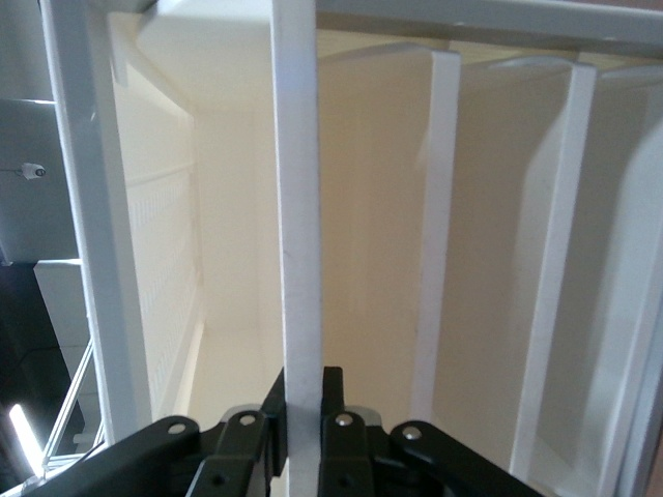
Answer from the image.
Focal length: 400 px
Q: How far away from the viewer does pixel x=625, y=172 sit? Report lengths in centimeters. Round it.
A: 22 centimeters
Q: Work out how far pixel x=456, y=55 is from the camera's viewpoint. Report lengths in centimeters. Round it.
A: 16 centimeters
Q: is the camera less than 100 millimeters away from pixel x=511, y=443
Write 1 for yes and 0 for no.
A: 0
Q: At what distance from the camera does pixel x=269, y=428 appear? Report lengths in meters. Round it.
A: 0.12 meters
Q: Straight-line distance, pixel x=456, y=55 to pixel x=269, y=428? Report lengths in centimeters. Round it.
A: 15 centimeters
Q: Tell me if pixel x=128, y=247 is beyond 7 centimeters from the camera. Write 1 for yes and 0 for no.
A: 1
